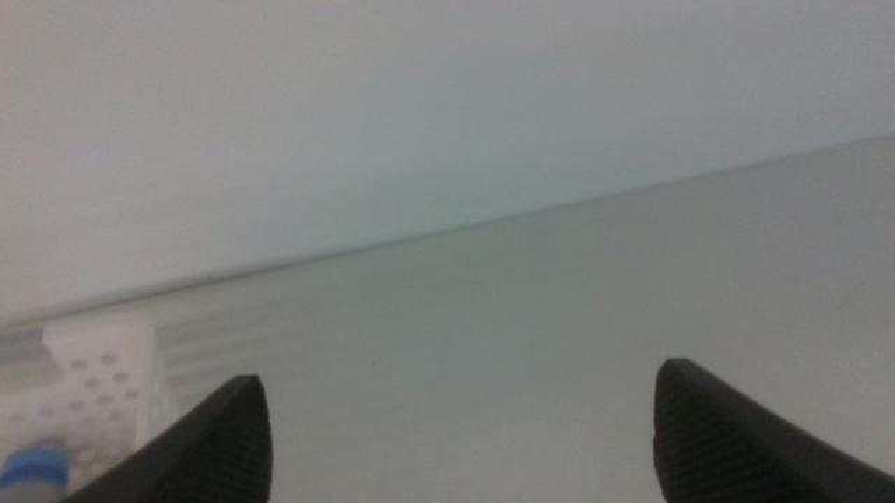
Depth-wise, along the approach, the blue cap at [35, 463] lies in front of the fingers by 7.2 inches.
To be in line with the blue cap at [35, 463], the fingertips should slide 9.0 inches to the left.
